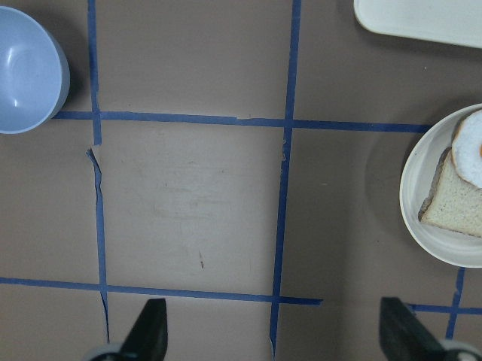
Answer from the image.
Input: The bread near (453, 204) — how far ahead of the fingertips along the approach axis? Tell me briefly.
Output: Looking down the gripper's axis, the fingertips are behind the bread near (453, 204) by 0.262 m.
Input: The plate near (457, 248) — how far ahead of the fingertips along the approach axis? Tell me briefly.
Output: Looking down the gripper's axis, the fingertips are behind the plate near (457, 248) by 0.278 m.
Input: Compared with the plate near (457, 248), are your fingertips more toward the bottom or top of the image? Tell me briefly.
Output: The fingertips are closer to the bottom edge than the plate near (457, 248).
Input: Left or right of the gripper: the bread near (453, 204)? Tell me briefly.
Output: With respect to the fingers, the bread near (453, 204) is located on the right.
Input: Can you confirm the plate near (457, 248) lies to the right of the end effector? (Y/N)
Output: Y.
